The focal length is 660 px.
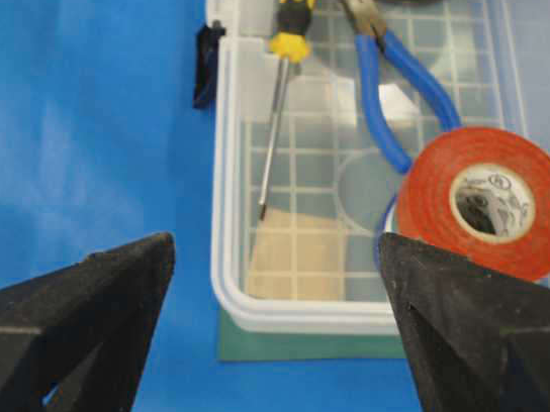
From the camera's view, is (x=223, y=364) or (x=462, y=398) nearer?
(x=462, y=398)

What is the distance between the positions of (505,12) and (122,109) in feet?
0.78

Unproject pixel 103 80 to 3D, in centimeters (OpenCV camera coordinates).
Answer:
(-9.9, -7.3, 38.5)

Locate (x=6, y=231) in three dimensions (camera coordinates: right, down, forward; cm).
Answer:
(-14.1, 1.4, 34.6)

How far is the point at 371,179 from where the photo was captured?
369 mm

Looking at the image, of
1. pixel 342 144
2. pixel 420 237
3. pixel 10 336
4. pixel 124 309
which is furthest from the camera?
pixel 342 144

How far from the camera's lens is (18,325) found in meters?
0.09

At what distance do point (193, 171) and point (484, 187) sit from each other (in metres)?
0.16

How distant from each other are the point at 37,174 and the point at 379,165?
0.19m

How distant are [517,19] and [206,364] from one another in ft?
0.87

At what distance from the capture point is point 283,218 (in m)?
0.36

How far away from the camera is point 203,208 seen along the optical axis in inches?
14.04

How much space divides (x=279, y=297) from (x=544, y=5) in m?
0.21

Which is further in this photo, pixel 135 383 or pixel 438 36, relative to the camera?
pixel 438 36

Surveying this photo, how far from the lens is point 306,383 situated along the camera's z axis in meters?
0.32

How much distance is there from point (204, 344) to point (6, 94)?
0.606 ft

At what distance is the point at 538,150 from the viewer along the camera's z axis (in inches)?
11.52

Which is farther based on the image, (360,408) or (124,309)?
(360,408)

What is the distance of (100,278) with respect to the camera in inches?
4.53

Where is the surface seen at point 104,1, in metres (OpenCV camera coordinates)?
(-0.104, -0.125, 0.407)

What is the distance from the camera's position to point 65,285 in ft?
0.36

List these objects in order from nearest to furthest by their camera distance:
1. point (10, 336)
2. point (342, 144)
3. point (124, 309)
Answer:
point (10, 336)
point (124, 309)
point (342, 144)

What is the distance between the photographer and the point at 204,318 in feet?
1.09
